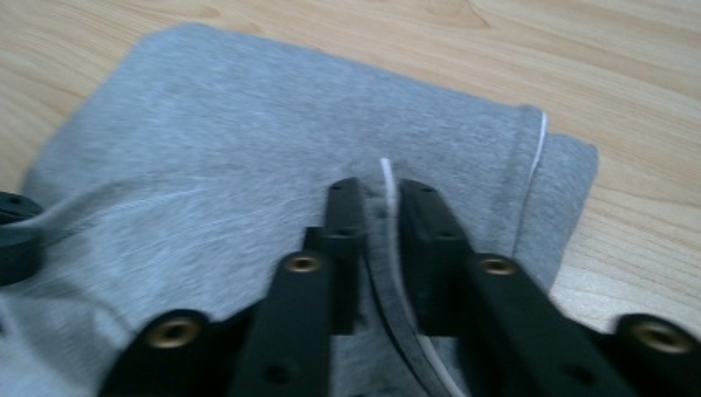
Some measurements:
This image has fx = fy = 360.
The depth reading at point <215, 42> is 0.178 metres.
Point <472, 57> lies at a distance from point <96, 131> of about 0.194 metres.
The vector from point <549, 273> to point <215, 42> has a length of 0.176 metres.
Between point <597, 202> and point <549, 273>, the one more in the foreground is point <549, 273>.
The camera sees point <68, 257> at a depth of 0.115 metres.
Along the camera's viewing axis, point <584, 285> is 0.143 metres out.
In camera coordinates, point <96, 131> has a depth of 0.161 metres.
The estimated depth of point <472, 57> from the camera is 0.201 metres.
